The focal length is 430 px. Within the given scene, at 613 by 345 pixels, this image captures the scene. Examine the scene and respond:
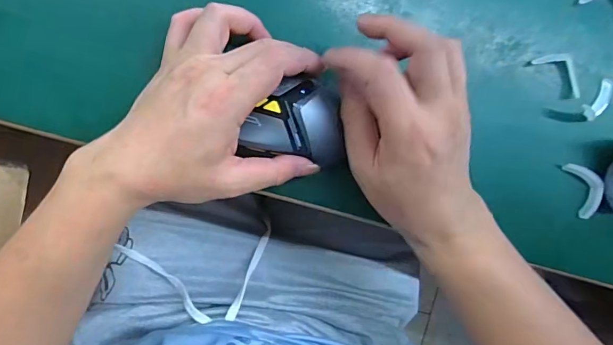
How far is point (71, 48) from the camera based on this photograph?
0.343 m

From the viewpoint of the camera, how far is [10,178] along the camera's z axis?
0.324m

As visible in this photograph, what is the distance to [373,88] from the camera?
0.253 metres

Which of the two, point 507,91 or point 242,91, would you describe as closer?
point 242,91

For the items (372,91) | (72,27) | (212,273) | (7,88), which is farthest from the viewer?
(212,273)

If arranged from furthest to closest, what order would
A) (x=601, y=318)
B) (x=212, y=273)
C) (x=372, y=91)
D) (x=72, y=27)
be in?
(x=601, y=318) > (x=212, y=273) > (x=72, y=27) > (x=372, y=91)

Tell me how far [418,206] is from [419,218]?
0.010m

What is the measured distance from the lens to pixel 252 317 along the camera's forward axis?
1.353 feet

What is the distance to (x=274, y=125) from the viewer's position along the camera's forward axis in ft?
0.946

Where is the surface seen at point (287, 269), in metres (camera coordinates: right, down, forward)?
(-0.022, 0.106, 0.466)

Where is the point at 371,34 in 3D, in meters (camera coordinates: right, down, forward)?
(0.040, -0.087, 0.270)

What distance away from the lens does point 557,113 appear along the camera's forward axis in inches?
14.41

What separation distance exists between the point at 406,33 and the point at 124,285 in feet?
1.231

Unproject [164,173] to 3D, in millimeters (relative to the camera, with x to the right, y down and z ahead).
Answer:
(-87, 0, 257)

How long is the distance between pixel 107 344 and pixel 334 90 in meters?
0.330

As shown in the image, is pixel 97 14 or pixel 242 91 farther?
pixel 97 14

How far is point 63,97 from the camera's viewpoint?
343 mm

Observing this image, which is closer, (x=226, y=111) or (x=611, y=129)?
(x=226, y=111)

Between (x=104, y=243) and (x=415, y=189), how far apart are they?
206 mm

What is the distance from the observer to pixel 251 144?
292mm

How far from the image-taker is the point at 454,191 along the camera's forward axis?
0.957ft

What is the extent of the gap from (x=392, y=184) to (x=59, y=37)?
28.8 cm

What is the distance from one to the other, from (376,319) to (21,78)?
406 mm
